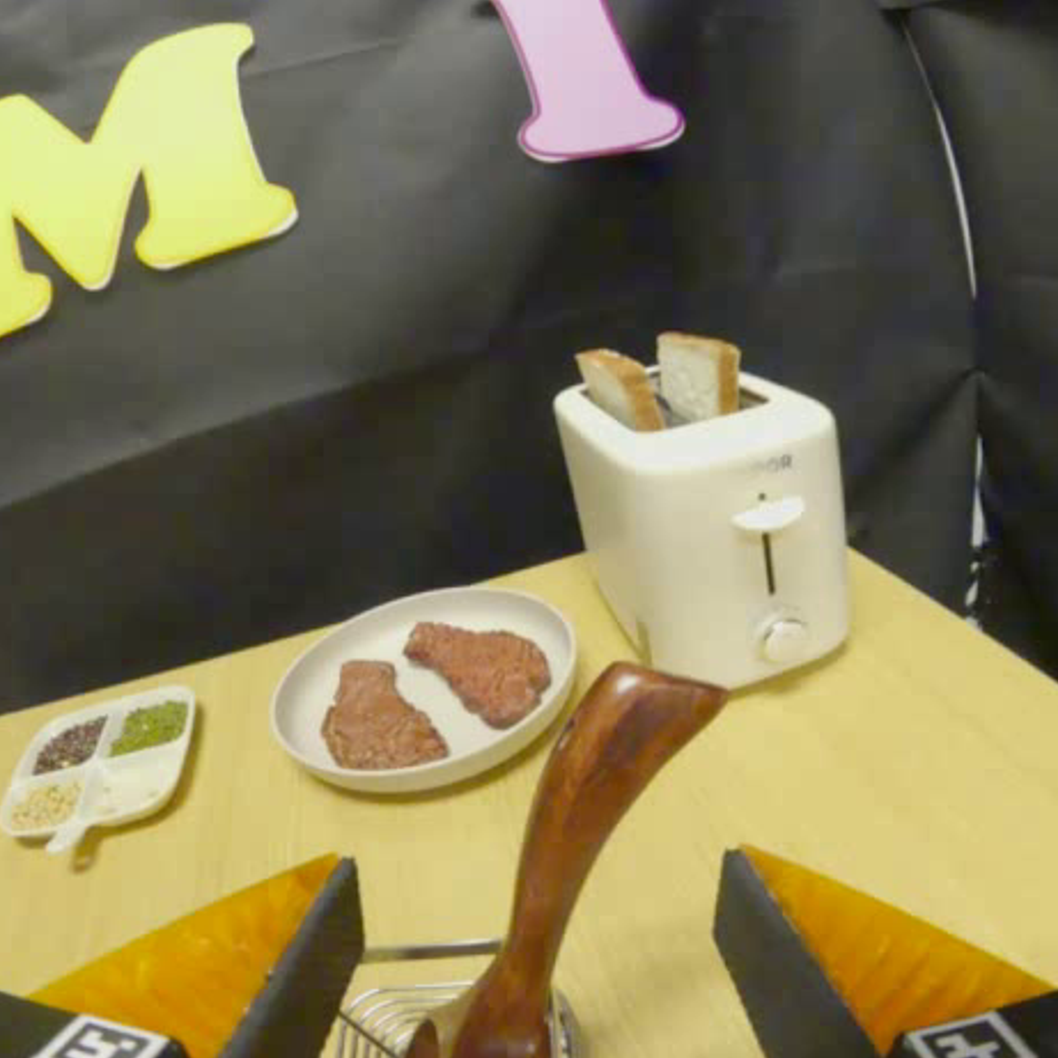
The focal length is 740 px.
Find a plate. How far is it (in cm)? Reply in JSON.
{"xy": [526, 625], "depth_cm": 50.2}
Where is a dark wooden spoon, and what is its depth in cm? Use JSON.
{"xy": [561, 843], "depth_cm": 15.3}
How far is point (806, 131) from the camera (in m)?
0.625
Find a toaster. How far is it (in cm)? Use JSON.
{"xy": [714, 524], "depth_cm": 34.5}
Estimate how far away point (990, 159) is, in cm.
60.3
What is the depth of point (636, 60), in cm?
56.4
